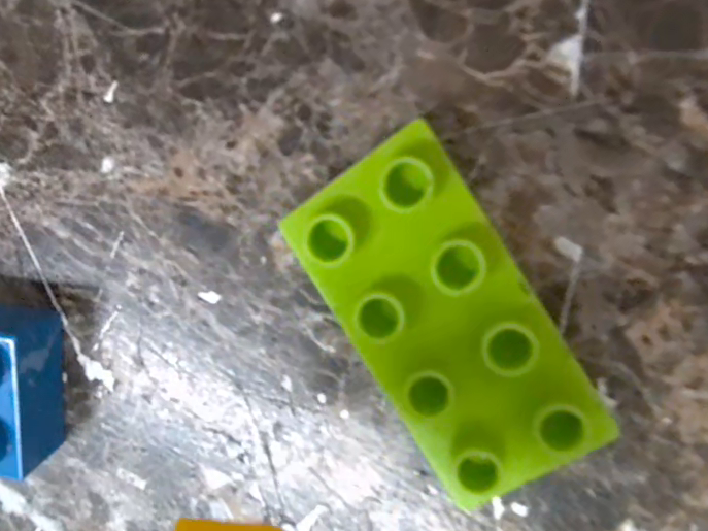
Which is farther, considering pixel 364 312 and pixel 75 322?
pixel 75 322

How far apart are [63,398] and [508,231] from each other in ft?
0.340

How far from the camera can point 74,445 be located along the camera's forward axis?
0.157 metres

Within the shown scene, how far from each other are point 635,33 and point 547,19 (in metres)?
0.014

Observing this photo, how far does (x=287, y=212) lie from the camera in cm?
14.1

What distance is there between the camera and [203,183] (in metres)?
0.142

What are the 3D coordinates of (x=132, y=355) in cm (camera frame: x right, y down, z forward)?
(-5.1, 1.9, 15.1)

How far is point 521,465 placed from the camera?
5.32 inches

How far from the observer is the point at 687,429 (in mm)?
141

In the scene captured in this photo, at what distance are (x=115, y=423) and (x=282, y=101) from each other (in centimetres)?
7.9

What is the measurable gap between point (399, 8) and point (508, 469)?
0.081 m

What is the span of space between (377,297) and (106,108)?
6.8 cm

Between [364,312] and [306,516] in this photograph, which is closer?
[364,312]

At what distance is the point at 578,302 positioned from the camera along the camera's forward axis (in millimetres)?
139

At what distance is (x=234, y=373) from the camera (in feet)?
0.489

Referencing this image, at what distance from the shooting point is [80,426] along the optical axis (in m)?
0.156

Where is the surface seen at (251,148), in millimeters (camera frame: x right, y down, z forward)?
(-22, -22, 140)

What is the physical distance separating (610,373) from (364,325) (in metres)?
0.047

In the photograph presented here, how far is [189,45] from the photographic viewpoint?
0.137 meters

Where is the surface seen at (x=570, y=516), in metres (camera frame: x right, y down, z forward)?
(0.041, 0.047, 0.147)
